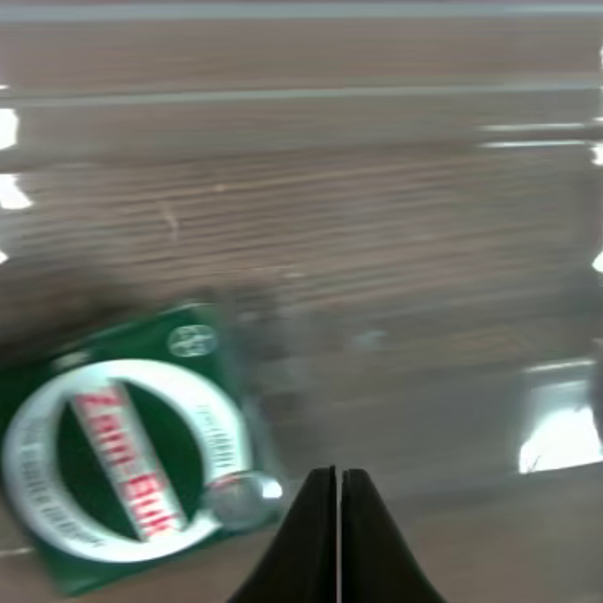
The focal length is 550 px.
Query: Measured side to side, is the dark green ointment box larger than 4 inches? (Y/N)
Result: N
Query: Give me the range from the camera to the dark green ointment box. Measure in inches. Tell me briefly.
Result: 5.0 inches.
